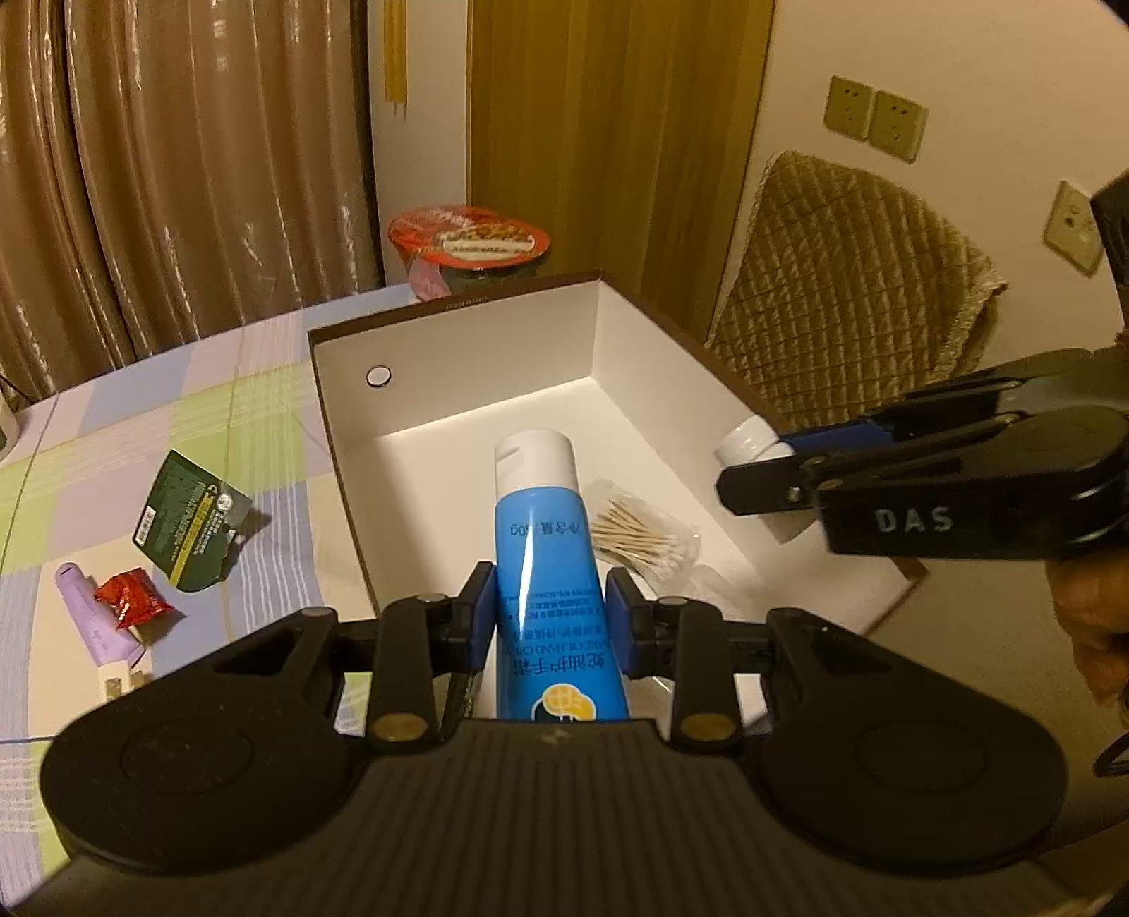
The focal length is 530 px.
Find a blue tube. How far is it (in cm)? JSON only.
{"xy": [558, 676], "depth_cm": 12.5}
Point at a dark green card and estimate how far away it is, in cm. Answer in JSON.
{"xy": [190, 520], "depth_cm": 33.5}
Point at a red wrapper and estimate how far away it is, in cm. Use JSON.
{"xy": [127, 593], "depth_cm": 27.2}
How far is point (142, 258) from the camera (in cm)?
107.2
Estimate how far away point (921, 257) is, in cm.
52.7
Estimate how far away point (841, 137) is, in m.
0.611
